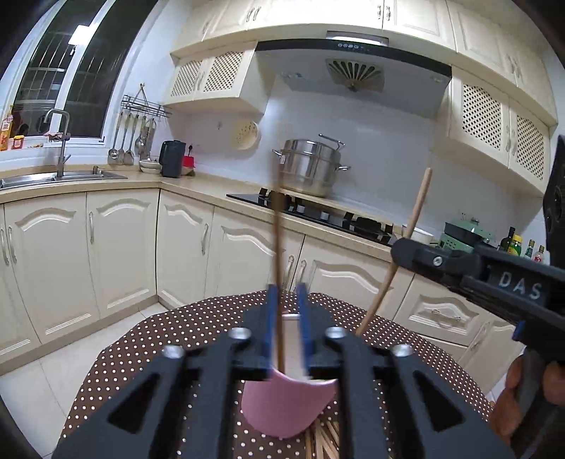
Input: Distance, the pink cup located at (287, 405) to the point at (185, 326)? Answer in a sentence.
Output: I'd say 0.206 meters.
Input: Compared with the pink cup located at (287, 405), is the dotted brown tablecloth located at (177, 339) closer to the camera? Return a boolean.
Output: false
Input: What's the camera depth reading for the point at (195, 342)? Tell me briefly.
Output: Depth: 0.249 meters.
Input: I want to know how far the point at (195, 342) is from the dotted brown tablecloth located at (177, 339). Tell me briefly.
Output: About 0.025 meters apart.
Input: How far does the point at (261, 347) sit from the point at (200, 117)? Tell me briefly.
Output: Somewhere around 1.902 meters.
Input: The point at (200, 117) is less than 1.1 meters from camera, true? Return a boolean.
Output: false
